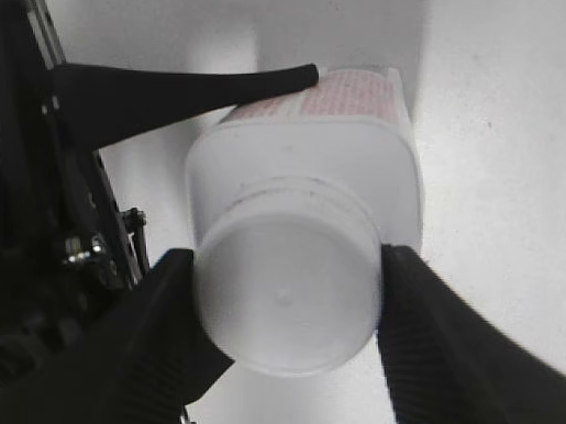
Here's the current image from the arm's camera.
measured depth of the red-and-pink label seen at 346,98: 0.137 m
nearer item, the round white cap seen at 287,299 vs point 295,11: the round white cap seen at 287,299
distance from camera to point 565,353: 0.231 m
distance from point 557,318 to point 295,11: 0.163 m
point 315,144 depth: 0.117 m
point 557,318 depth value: 0.225 m
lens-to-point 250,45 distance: 0.205 m
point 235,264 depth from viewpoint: 0.106 m
